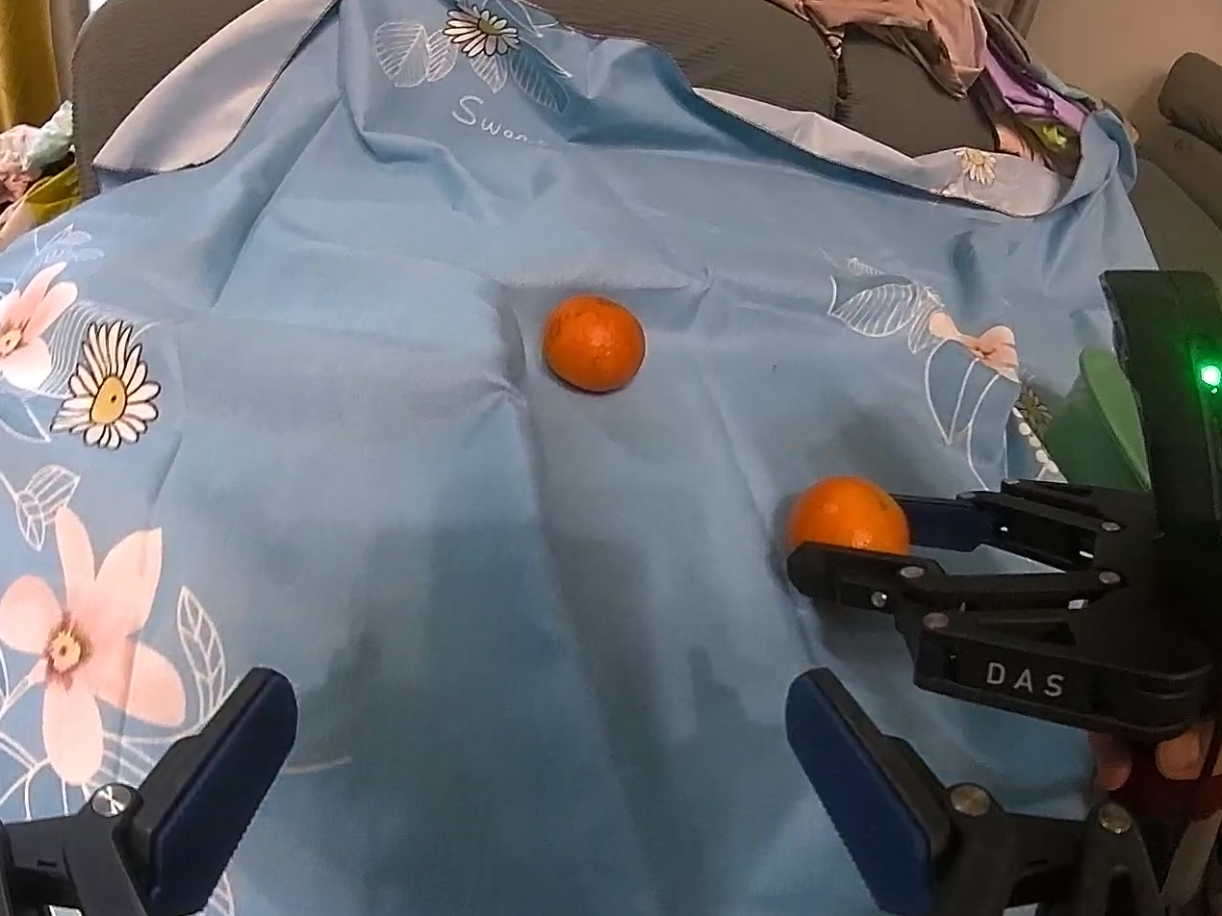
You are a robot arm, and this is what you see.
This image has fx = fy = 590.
Along the camera's viewing axis, the pale blue flowered cloth near (244, 414) is 200 mm out.
A grasp on the orange fruit near (592, 340) requires a jaw opening of about 42 mm.
The estimated depth of the orange fruit near (592, 340) from the camera is 222 mm.
